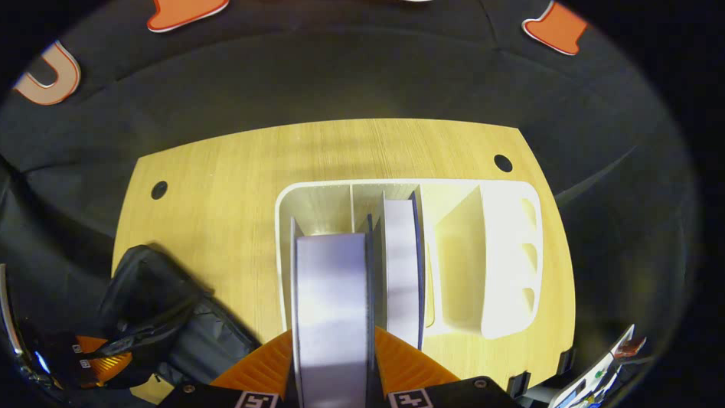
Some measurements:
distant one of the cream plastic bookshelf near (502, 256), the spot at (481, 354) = the spot at (481, 354)
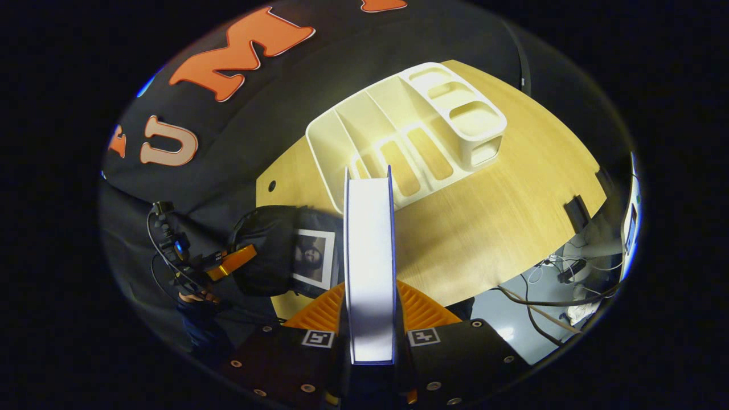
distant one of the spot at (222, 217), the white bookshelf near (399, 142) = the spot at (222, 217)
